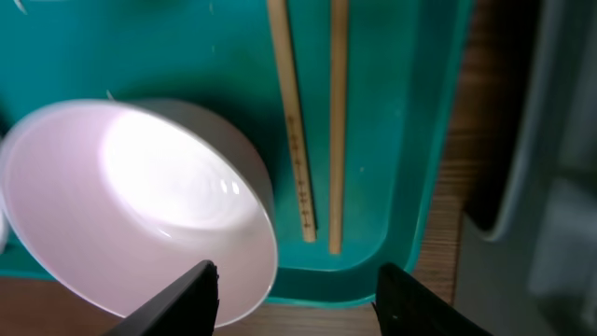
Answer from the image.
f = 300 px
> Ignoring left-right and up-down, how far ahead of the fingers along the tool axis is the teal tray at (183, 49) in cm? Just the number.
7.3
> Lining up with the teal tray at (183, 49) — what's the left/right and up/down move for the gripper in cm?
5.1 to the left / 6.3 up
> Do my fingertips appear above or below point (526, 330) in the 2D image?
above
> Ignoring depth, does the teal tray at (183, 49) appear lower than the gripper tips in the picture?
no
